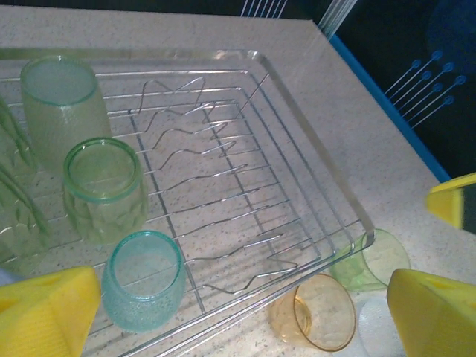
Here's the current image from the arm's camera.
Along the gripper's pointing direction, the amber cup near (x=312, y=312) lies ahead of the fingertips by 0.177 m.
The alignment correction needed for the frosted green tumbler near (x=58, y=104) in the tool frame is 0.151 m to the left and 0.020 m up.
To center the amber cup near (x=312, y=312) on the tool axis, the gripper moves 0.088 m to the right and 0.238 m down.
The straight-line distance between the gripper tips and the ribbed green tumbler near (x=103, y=190) is 0.183 m.
In the pointing direction, the distance still to close between the jaws and the frosted green tumbler near (x=58, y=104) is 0.165 m.
